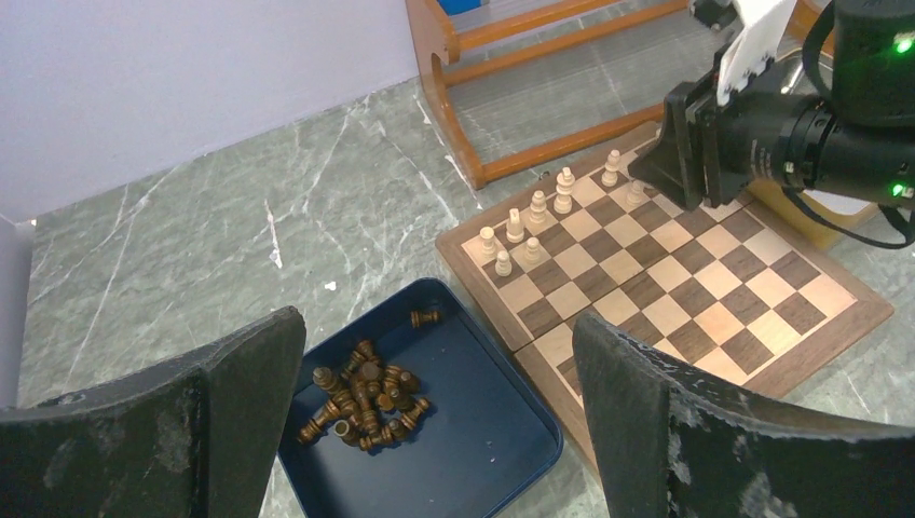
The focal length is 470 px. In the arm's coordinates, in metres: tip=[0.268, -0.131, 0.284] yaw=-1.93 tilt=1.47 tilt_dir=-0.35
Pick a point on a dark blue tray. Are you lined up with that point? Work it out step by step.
Dark blue tray: at (507, 453)
Spot straight below the gripper: (481, 467)
Offset right in the picture ≈ 0.022 m
Offset up in the picture ≈ 0.009 m
Picture right, in the arm's axes = (cos(yaw), sin(yaw)) = (cos(-1.93), sin(-1.93)) = (-0.352, -0.936)
Picture up, in the arm's axes = (-sin(yaw), cos(yaw)) = (0.936, -0.352)
Move = offset right × picture right + offset up × picture up = 0.022 × (-0.352, -0.936) + 0.009 × (0.936, -0.352) = (0.001, -0.024) m
Goal = tip + move = (0.268, -0.131) + (0.001, -0.024) = (0.269, -0.155) m
Distance to move = √(0.001² + (-0.024)²) = 0.024 m
Lined up (within 0.02 m)? 0.024 ≥ 0.02, so no
